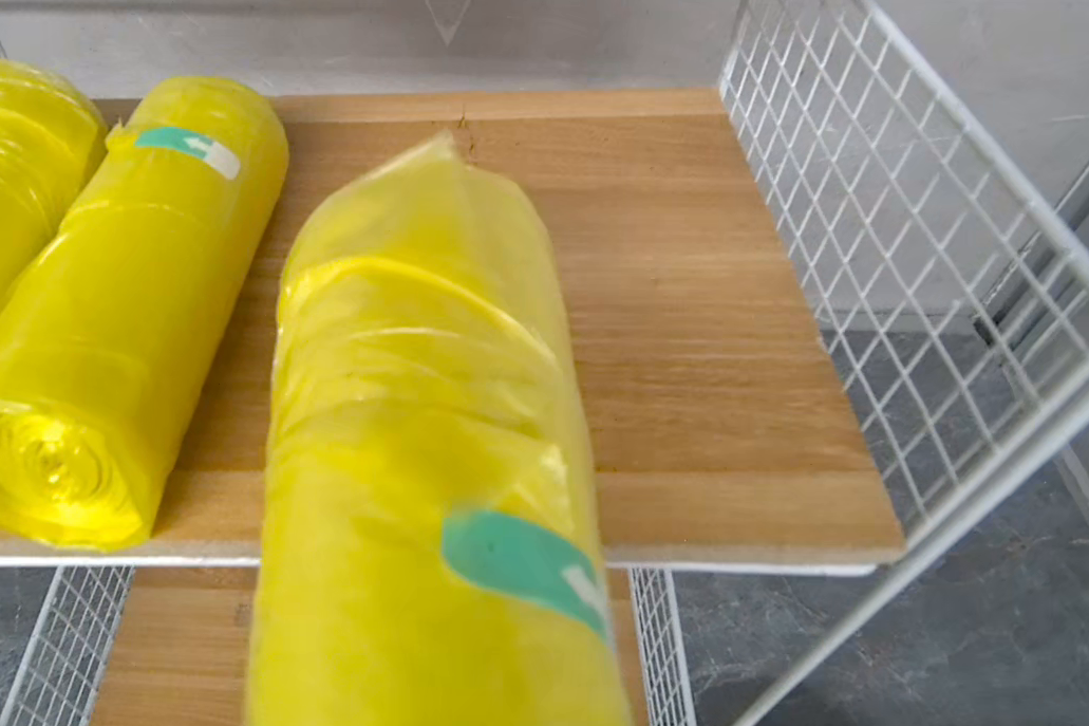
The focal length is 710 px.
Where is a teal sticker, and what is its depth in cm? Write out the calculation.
Location: (503, 554)
Edges: (443, 528), (605, 597)
Apparent span = sqrt((605 - 443)^2 + (597 - 528)^2) = 176 px
Real span: about 2.1 cm
Depth = focal length * real span / apparent span = 710 * 2.1 / 176 = 8.5 cm
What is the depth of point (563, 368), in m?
0.113
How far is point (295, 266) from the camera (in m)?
0.133
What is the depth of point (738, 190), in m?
0.247
